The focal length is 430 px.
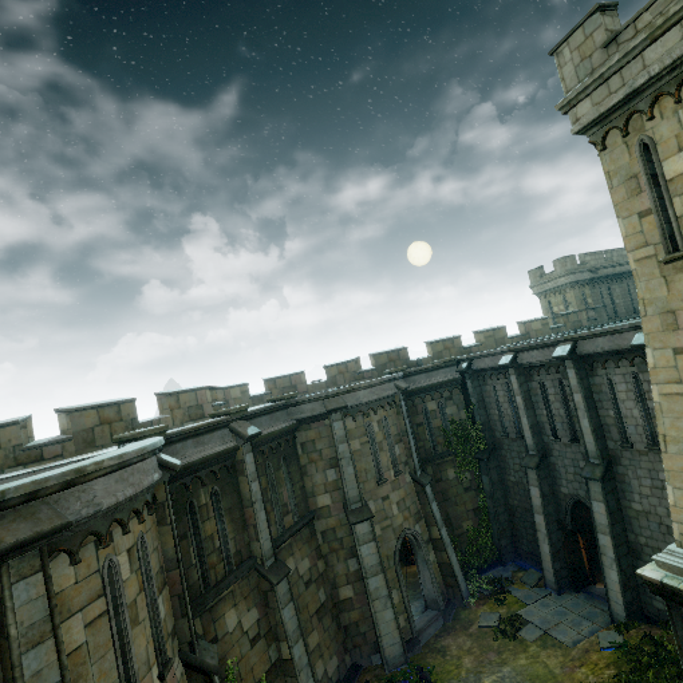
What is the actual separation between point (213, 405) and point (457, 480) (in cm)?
1250

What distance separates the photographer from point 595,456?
609 inches

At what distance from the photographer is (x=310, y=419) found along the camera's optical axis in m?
17.3

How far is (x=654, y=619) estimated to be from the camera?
568 inches

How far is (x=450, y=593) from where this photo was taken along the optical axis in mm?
18828

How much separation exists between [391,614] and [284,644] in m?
4.68

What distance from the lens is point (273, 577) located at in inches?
529

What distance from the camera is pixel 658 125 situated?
808 centimetres

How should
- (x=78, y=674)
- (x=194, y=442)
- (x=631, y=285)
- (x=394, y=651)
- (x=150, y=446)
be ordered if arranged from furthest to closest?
1. (x=631, y=285)
2. (x=394, y=651)
3. (x=194, y=442)
4. (x=150, y=446)
5. (x=78, y=674)

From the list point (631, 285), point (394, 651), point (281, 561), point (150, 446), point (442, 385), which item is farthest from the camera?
point (631, 285)

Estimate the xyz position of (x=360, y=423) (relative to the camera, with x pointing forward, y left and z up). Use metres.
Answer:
(18.03, -0.85, -3.46)

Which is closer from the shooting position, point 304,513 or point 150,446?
point 150,446

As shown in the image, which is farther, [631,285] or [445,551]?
[631,285]

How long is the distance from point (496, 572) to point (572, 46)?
20949 millimetres

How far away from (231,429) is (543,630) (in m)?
13.7

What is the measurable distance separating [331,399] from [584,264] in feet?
86.4

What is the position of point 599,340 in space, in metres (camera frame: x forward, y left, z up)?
(14.70, -9.09, 0.02)

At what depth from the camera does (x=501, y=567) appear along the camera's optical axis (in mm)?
20731

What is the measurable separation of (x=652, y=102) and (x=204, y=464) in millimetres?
13766

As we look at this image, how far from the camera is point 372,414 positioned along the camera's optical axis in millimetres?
18452

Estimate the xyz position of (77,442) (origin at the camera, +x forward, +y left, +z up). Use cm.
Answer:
(1348, 804, -308)

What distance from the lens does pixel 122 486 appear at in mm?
7935

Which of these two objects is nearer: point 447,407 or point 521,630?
point 521,630
